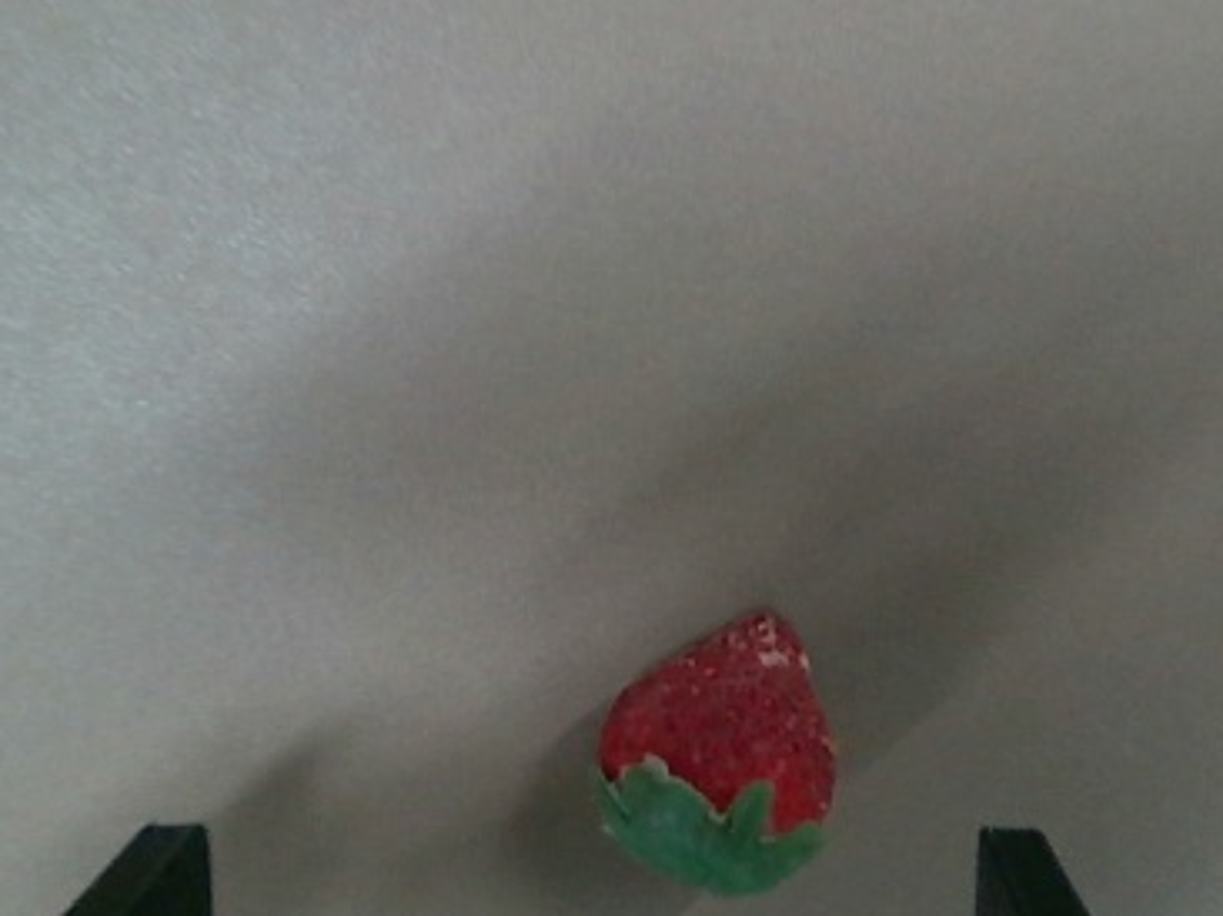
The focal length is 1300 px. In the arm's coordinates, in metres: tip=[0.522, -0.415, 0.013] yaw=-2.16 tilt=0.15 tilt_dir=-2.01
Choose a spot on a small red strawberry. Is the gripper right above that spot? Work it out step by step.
Small red strawberry: pixel (720, 753)
Going straight down, the gripper lands at: (591, 824)
Gap right in the picture ≈ 0.016 m
Gap up in the picture ≈ 0.013 m
Picture right, in the arm's axes = (cos(yaw), sin(yaw)) = (cos(-2.16), sin(-2.16)) = (-0.556, -0.831)
Picture up, in the arm's axes = (-sin(yaw), cos(yaw)) = (0.831, -0.556)
Move = gap right · picture right + gap up · picture up = 0.016 · (-0.556, -0.831) + 0.013 · (0.831, -0.556) = (0.002, -0.021) m
New position = tip + move = (0.522, -0.415) + (0.002, -0.021) = (0.524, -0.436) m
Distance to move = √(0.002² + (-0.021)²) = 0.021 m
Lined up (within 0.02 m)? 0.021 ≥ 0.02, so no
